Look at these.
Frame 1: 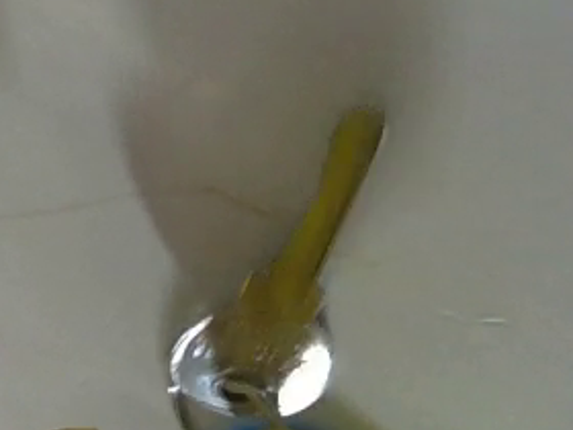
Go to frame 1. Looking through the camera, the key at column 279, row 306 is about 0.090 m away.
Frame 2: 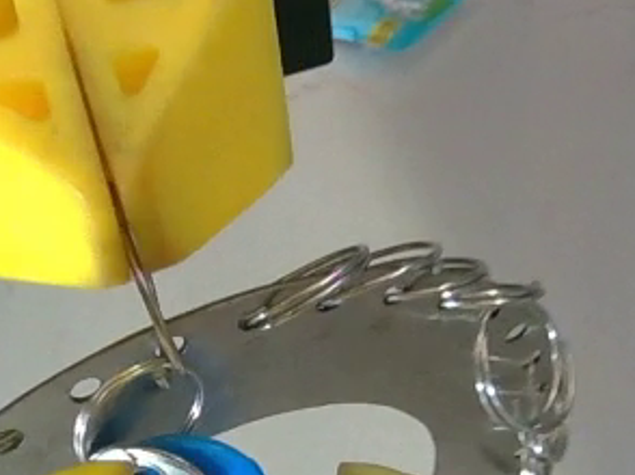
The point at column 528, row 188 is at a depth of 0.461 m.
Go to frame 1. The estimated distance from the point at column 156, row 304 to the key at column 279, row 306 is 0.017 m.
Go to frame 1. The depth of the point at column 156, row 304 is 0.099 m.
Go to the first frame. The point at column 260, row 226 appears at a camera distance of 0.089 m.
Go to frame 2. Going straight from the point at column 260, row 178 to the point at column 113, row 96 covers 0.023 m.
